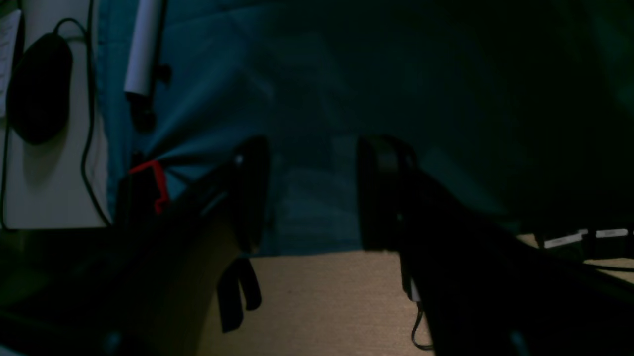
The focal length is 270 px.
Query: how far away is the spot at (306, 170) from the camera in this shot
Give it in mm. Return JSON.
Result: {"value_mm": 208}
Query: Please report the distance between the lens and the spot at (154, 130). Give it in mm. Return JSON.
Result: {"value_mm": 234}
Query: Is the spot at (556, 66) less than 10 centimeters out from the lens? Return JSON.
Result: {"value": false}
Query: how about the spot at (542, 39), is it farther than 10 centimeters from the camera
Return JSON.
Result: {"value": true}
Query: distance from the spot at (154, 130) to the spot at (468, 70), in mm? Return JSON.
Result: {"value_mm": 255}
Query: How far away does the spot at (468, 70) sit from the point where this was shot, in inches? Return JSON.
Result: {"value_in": 7.4}
